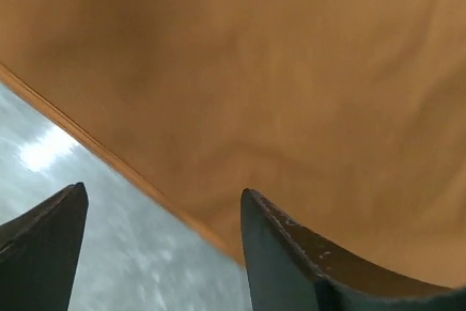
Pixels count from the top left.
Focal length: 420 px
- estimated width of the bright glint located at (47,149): 1.8 cm
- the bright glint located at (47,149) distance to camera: 24.7 cm
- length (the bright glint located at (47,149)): 3.2 cm
